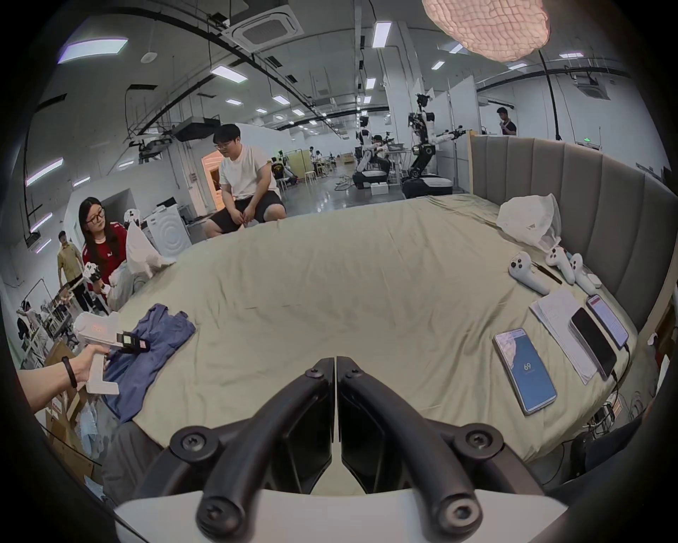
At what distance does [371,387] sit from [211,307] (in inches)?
22.88

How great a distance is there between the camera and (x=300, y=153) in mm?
5743

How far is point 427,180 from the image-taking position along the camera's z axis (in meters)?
2.265

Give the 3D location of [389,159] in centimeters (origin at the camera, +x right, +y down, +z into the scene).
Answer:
(113.7, -254.5, 399.5)

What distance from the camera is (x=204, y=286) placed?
613 mm

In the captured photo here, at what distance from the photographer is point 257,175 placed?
128.8 cm

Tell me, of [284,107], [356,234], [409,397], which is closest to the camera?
[409,397]

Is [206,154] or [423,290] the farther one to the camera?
[206,154]

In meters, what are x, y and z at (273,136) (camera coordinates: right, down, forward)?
(-2.390, -4.898, 5.984)

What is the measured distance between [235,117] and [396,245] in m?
8.163

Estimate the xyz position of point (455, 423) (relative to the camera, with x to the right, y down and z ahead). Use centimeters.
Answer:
(15.1, 19.7, 18.4)

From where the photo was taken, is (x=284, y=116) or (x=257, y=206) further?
(x=284, y=116)

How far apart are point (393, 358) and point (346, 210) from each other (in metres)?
0.871

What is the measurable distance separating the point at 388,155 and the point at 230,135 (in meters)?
3.790

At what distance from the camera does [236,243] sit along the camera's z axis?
0.952m

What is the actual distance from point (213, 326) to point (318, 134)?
7303 mm

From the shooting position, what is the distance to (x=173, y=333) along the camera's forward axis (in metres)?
0.400

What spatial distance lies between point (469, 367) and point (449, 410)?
0.079 m

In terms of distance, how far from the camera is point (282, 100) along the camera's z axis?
509.3cm

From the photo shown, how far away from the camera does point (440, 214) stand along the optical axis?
0.767 metres

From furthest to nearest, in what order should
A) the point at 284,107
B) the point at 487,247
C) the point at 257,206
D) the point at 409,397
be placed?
the point at 284,107
the point at 257,206
the point at 487,247
the point at 409,397

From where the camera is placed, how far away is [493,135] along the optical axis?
1.993 ft

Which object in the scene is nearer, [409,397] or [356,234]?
[409,397]
